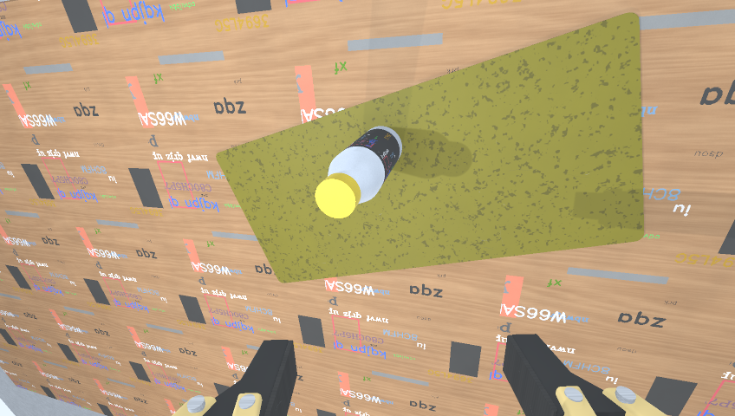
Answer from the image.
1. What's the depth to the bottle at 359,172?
231 mm
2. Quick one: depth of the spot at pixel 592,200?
308 mm
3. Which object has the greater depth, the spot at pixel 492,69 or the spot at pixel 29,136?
the spot at pixel 29,136
